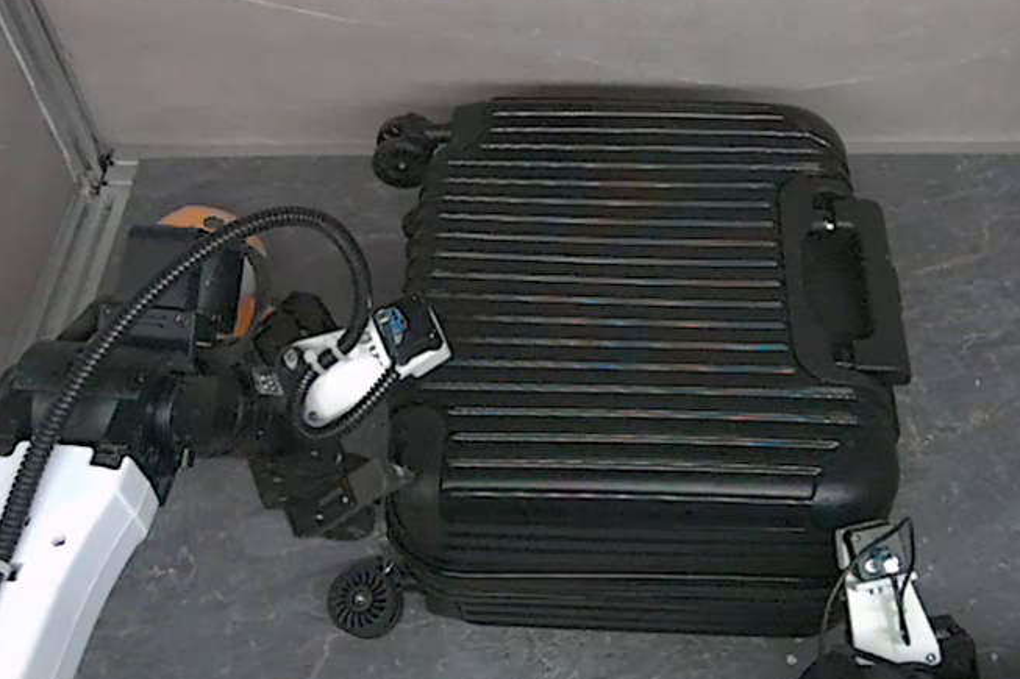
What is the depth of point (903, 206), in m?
1.191
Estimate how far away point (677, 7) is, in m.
1.117
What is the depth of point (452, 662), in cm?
88.8
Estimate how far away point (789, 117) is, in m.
0.958
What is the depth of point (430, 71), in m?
1.191
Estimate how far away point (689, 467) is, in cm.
74.0
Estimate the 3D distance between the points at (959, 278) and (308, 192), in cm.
67.4
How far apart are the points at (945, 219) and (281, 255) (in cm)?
68.1
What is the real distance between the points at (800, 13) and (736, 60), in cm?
8.7
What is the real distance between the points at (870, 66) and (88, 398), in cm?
89.6
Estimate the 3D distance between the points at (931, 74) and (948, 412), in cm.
37.7
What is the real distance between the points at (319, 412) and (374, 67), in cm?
60.3
